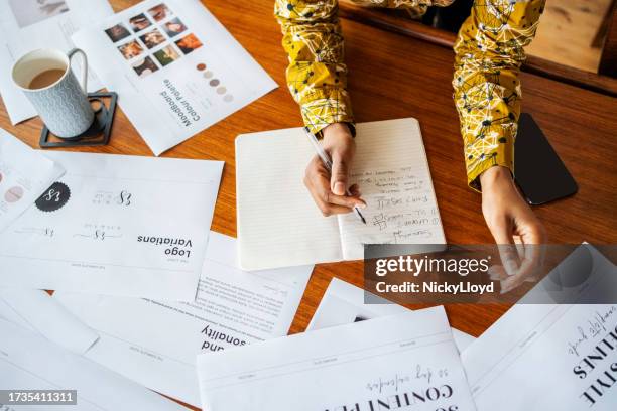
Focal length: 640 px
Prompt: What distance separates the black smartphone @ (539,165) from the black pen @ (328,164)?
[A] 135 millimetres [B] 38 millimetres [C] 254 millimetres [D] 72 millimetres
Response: C

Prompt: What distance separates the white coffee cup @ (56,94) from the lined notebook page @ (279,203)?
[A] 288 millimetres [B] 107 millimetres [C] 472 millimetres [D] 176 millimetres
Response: A

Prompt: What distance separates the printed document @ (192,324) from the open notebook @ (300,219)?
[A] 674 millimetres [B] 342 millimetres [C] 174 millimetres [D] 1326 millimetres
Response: C

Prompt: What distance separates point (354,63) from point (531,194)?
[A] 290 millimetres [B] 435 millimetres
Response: A

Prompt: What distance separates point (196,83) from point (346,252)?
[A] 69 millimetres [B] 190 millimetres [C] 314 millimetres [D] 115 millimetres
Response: C

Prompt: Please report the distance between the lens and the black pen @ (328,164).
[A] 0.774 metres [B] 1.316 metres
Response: A

